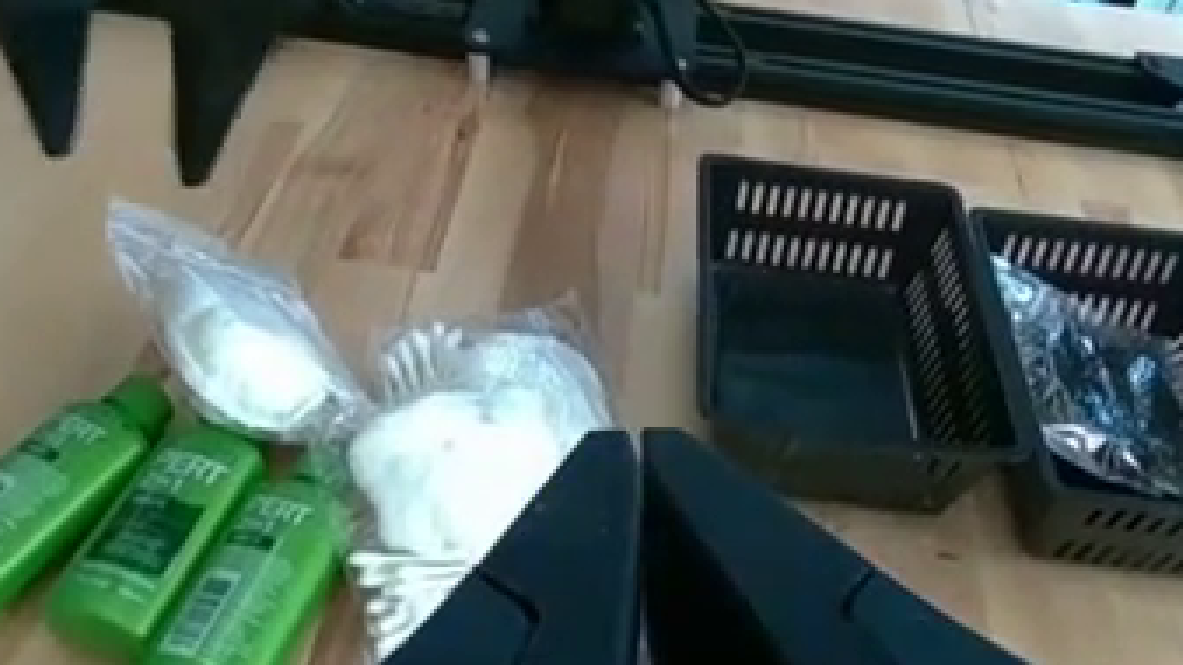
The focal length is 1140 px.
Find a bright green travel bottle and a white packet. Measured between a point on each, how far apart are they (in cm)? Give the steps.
Bright green travel bottle: at (222, 656), depth ≈ 32.7 cm
White packet: at (267, 383), depth ≈ 38.7 cm
Offset in the image plane ≈ 7.3 cm
Depth offset = 38.7 − 32.7 = 6.0 cm
Total distance = √(offset in the image plane² + depth offset²) = √(7.3² + 6.0²) = 9.4 cm
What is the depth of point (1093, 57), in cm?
66.7
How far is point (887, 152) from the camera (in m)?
0.602
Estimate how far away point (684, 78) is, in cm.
61.6
